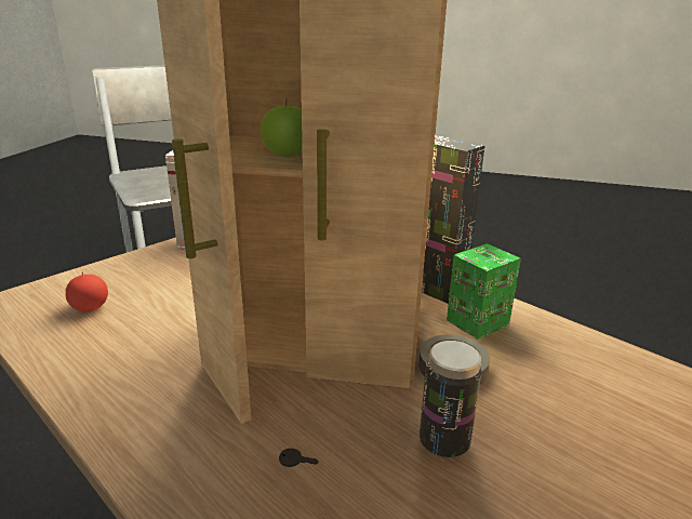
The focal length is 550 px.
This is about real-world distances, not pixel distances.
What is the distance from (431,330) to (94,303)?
0.569 meters

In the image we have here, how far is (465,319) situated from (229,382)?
40.0 centimetres

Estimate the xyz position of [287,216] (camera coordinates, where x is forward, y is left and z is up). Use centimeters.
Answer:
(87.3, 9.4, 6.8)

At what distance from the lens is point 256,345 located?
33.28 inches

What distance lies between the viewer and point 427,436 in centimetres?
65.3

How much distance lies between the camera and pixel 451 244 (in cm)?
93.8

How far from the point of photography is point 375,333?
0.737 metres

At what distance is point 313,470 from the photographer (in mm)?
636

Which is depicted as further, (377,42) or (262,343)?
(262,343)

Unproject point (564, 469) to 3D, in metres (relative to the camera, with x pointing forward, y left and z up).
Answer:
(0.644, -0.258, -0.248)

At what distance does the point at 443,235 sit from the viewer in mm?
943

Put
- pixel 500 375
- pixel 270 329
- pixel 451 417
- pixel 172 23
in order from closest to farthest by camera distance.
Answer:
pixel 172 23, pixel 451 417, pixel 500 375, pixel 270 329

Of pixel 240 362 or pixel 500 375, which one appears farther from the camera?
pixel 500 375

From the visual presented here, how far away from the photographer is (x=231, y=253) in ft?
1.961

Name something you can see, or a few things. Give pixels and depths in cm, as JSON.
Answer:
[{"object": "jar", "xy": [450, 398], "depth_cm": 61.3}, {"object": "box", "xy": [482, 290], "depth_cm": 84.7}, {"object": "key", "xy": [294, 457], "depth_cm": 64.9}]

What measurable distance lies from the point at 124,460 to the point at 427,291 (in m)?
0.578

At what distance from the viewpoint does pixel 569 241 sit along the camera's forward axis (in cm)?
275.6

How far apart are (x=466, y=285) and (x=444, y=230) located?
114mm
